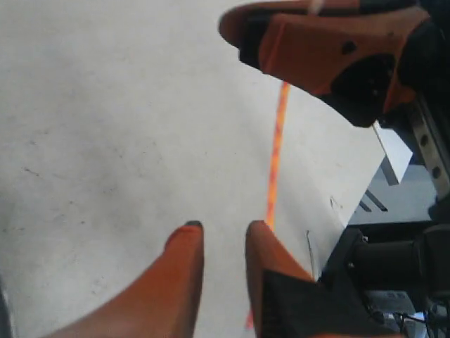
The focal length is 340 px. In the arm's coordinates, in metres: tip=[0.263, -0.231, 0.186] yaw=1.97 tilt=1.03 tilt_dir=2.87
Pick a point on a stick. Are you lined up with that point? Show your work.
Stick: pixel (277, 144)
Where the gripper would land, going straight down: (47, 267)
Offset right in the picture ~ 0.247 m
Offset up in the picture ~ 0.159 m
Picture right, in the arm's axes = (cos(yaw), sin(yaw)) = (cos(1.97), sin(1.97)) = (-0.389, 0.921)
Picture up, in the arm's axes = (-sin(yaw), cos(yaw)) = (-0.921, -0.389)
Move = offset right * picture right + offset up * picture up = 0.247 * (-0.389, 0.921) + 0.159 * (-0.921, -0.389) = (-0.243, 0.166) m
New position = tip + move = (0.263, -0.231) + (-0.243, 0.166) = (0.020, -0.065) m
Length of the move = sqrt((-0.243)**2 + 0.166**2) = 0.294 m
Lined up (within 0.02 m)? 0.294 >= 0.02, so no
